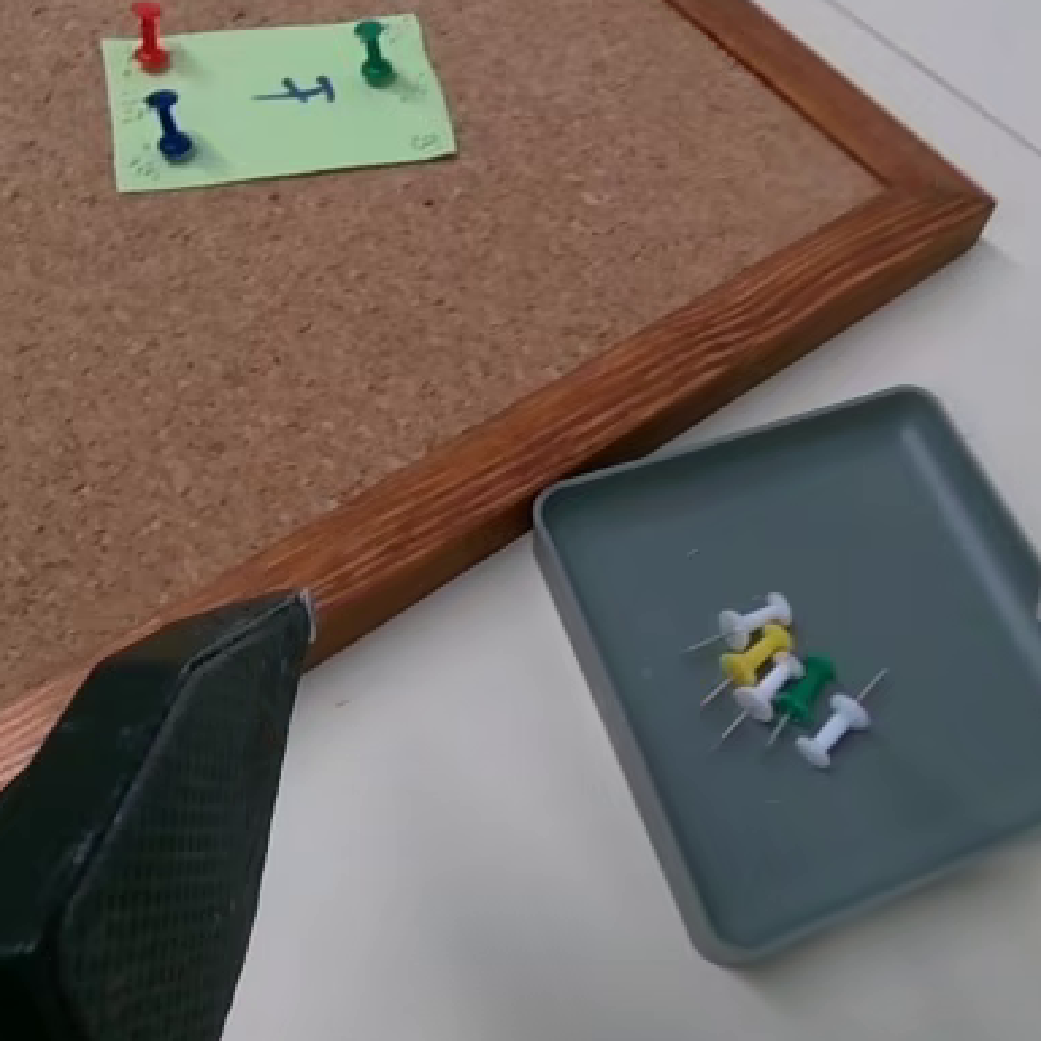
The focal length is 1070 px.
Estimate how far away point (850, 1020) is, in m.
0.162
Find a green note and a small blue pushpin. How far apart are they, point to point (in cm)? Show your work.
Green note: at (277, 101), depth ~ 24.4 cm
Small blue pushpin: at (174, 141), depth ~ 23.0 cm
Offset across the image ~ 2.3 cm
Depth offset = 24.4 - 23.0 = 1.4 cm
Straight-line distance = sqrt(offset across the image**2 + depth offset**2) = sqrt(2.3**2 + 1.4**2) = 2.7 cm
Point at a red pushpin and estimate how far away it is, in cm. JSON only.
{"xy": [150, 52], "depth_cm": 24.2}
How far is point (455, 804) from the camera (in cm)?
17.2
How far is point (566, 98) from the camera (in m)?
0.255
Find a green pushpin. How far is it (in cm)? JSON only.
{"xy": [379, 71], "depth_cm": 24.8}
